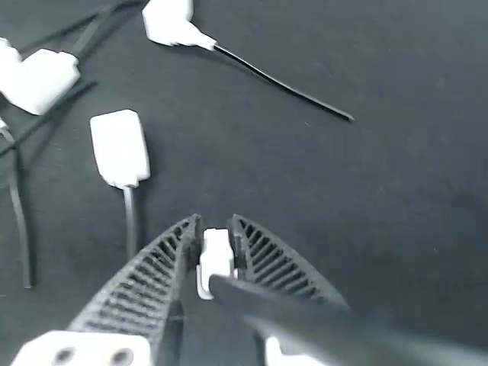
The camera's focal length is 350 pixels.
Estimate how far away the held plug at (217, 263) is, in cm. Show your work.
Physical size ≈ 1.2 cm
Edges: (198, 264), (233, 263)
Size in the image = √((233 - 198)² + (264 - 263)²) = 35 px
Depth = focal length × physical size / size in the image = 350 × 1.2 / 35 = 12.0 cm
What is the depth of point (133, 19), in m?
0.312
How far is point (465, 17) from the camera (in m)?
0.310
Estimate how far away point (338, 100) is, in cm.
27.0
